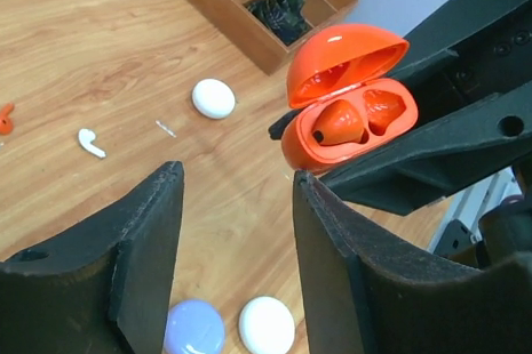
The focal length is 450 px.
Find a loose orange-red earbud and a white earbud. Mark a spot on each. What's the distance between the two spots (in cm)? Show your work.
Loose orange-red earbud: pixel (2, 119), depth ≈ 37.9 cm
White earbud: pixel (86, 142), depth ≈ 40.8 cm
Gap across the image ≈ 6.6 cm
Depth gap = 40.8 - 37.9 = 2.9 cm
Distance = sqrt(gap across the image^2 + depth gap^2) = sqrt(6.6^2 + 2.9^2) = 7.2 cm
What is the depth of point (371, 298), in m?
0.062
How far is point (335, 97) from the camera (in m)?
0.143
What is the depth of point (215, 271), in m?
0.398
